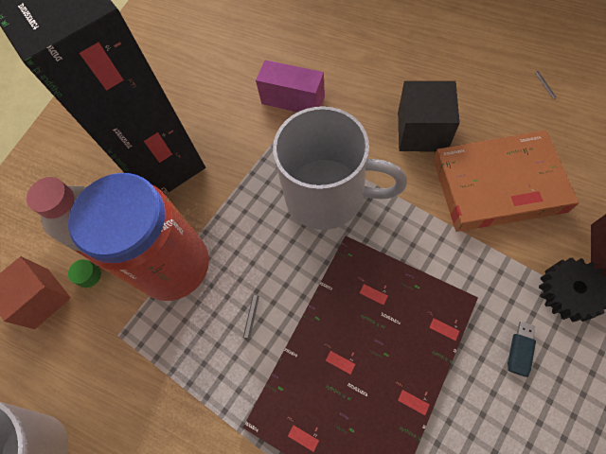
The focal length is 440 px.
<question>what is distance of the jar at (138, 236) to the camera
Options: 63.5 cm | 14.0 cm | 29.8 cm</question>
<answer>29.8 cm</answer>
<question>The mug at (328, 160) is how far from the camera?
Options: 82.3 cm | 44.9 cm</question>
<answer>44.9 cm</answer>
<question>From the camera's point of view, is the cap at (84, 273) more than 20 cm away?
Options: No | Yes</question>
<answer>Yes</answer>
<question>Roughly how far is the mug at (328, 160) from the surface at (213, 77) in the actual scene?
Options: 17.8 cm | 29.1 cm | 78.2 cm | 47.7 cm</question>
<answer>17.8 cm</answer>
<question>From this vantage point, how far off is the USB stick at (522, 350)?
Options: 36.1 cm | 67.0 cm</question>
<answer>36.1 cm</answer>
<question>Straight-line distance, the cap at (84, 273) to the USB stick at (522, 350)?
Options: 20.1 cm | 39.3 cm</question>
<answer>39.3 cm</answer>
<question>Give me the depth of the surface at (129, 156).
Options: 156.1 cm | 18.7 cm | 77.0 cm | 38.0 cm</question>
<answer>38.0 cm</answer>
